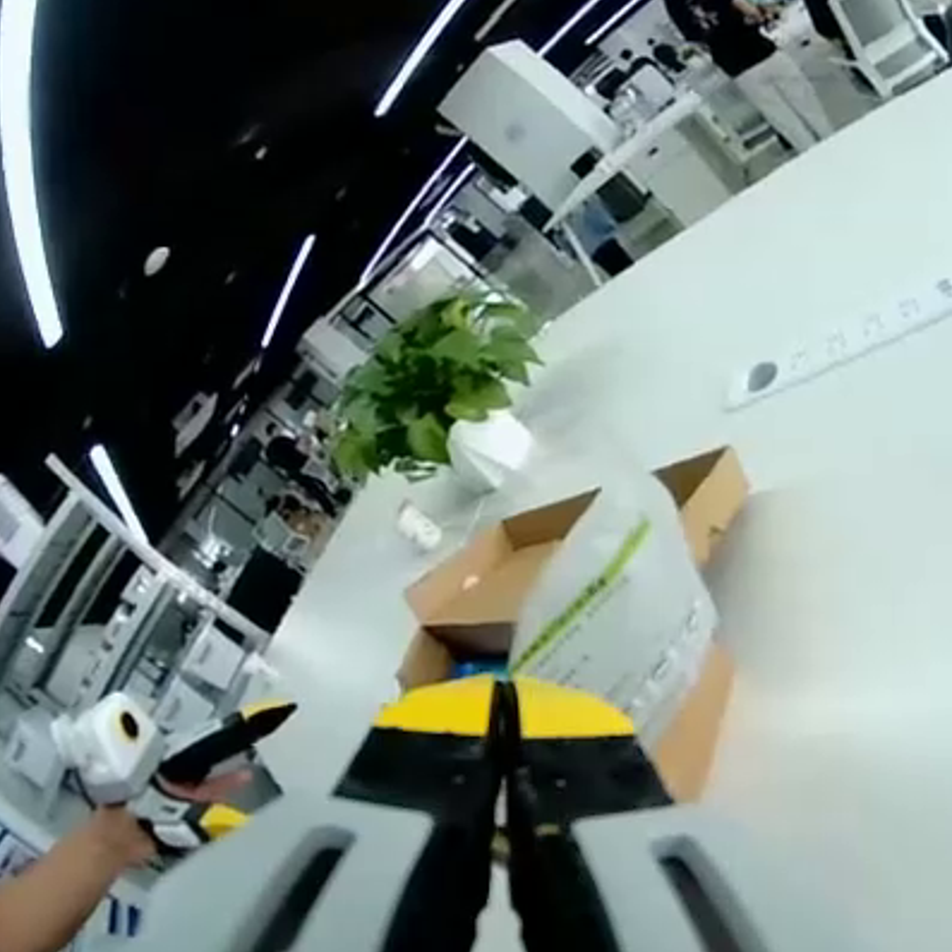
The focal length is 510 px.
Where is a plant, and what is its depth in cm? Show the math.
Pixel: (440, 370)
Endpoints: (343, 473), (513, 303)
Size in the image = √((513 - 343)² + (473 - 303)²) = 240 px
Real size ≈ 36.5 cm
Distance from the camera = focal length × real size / size in the image = 510 × 36.5 / 240 = 77.6 cm
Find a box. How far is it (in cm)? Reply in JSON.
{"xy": [444, 598], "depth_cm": 50.2}
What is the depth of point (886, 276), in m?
0.370
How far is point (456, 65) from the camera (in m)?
4.509
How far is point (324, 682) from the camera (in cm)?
84.2
